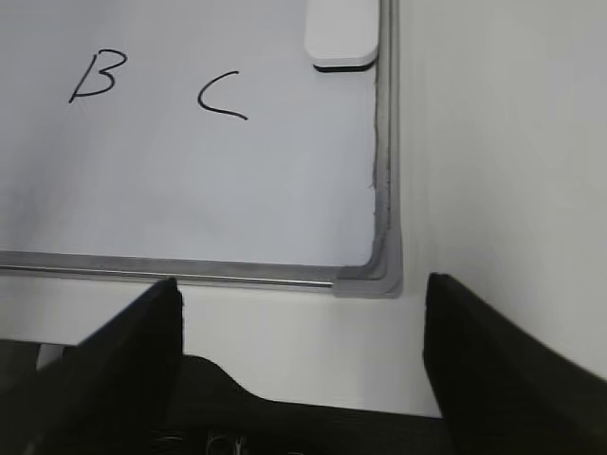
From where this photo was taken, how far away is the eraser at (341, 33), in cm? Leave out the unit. 38.4
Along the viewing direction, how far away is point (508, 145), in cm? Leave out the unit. 35.9
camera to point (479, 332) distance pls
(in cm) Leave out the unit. 8.8
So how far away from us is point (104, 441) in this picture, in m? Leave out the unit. 0.077
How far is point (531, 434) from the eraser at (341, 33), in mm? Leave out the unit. 363
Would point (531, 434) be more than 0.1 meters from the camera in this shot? No.
